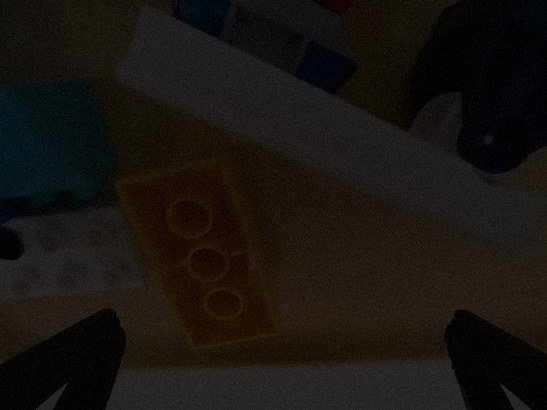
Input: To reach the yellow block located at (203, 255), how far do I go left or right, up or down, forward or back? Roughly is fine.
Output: Left by 3 centimeters; up by 1 centimeter; forward by 2 centimeters
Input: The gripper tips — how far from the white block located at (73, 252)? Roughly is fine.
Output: ~8 centimeters
